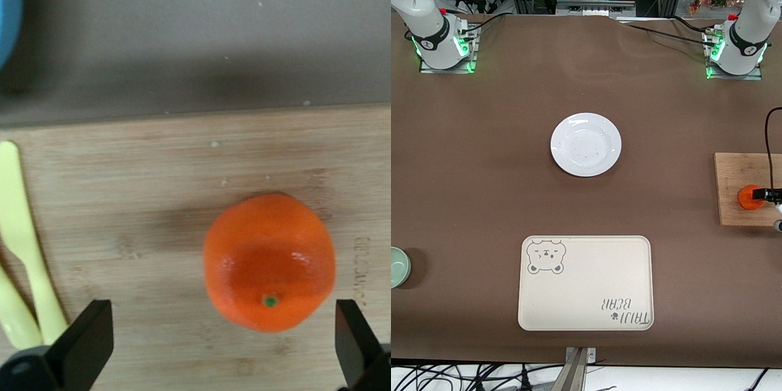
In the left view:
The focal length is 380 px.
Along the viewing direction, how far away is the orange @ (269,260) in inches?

around 7.4 inches

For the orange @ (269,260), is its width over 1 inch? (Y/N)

Y

